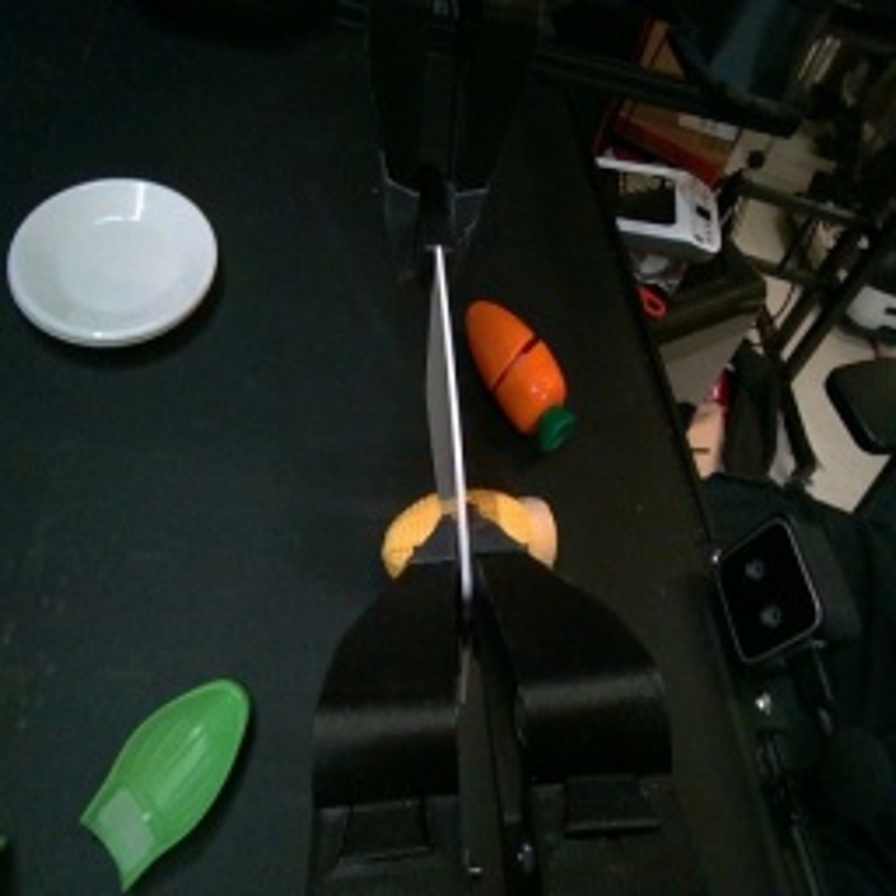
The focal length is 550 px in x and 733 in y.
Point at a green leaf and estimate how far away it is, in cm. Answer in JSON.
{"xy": [169, 771], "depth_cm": 19.4}
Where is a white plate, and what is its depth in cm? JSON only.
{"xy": [113, 260], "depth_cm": 30.7}
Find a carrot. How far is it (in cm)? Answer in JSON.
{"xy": [523, 369], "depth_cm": 30.2}
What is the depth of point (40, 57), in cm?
38.8
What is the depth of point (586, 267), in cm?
41.4
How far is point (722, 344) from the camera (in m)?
0.880
